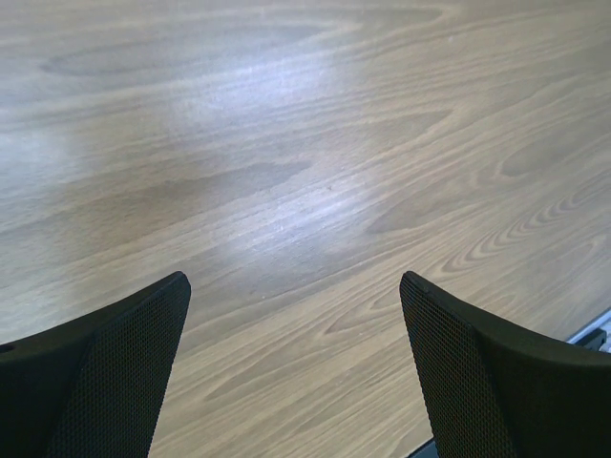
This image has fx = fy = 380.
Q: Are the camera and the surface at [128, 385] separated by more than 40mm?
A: Yes
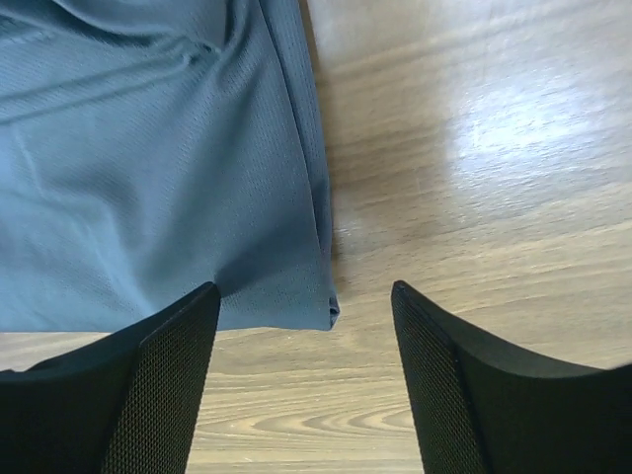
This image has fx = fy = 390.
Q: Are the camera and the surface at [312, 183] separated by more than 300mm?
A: No
